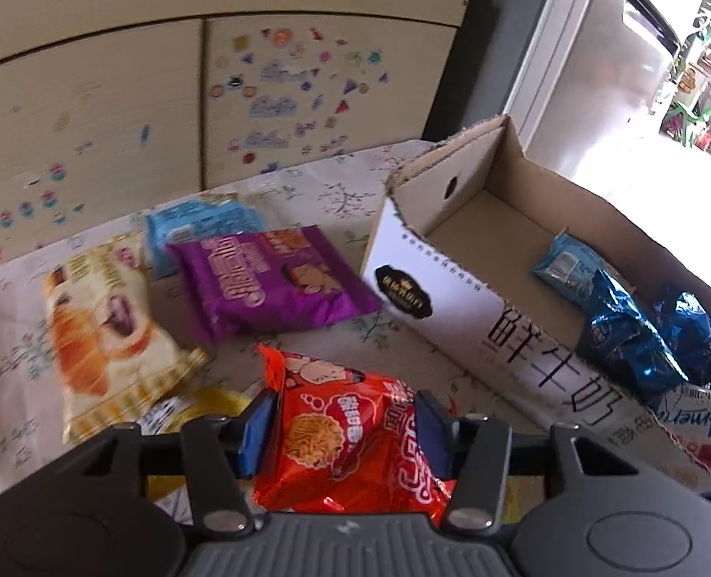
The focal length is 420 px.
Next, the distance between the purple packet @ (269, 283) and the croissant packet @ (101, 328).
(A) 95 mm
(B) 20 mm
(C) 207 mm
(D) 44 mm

(A) 95 mm

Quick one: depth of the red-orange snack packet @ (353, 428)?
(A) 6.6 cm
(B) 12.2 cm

(B) 12.2 cm

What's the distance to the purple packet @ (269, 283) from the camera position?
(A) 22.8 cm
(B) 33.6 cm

(A) 22.8 cm

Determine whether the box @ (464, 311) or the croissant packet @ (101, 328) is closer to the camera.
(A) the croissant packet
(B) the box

(A) the croissant packet

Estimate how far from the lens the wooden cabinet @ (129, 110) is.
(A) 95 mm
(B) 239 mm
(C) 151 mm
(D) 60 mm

(B) 239 mm

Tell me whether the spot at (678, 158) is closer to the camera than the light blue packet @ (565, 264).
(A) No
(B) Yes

(A) No

